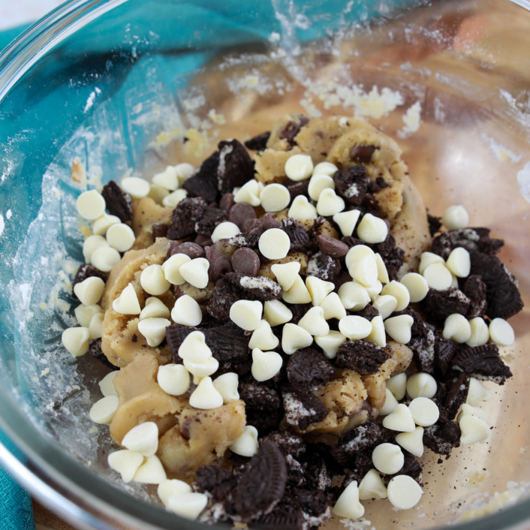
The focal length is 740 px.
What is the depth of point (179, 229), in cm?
30.4
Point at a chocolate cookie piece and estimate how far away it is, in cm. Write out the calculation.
Pixel: (261, 483)
Edge pixels: (245, 521), (276, 446)
Size in the image = √((276 - 245)² + (521 - 446)²) = 81 px
Physical size ≈ 2.5 cm
Distance from the camera = focal length · physical size / size in the image = 740 · 2.5 / 81 = 22.8 cm
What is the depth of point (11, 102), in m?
0.300
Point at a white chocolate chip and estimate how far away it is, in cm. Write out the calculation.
Pixel: (188, 504)
Edge pixels: (167, 506), (207, 503)
Size in the image = √((207 - 167)² + (506 - 503)²) = 40 px
Physical size ≈ 1.2 cm
Distance from the camera = focal length · physical size / size in the image = 740 · 1.2 / 40 = 22.2 cm
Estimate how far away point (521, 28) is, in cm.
33.1
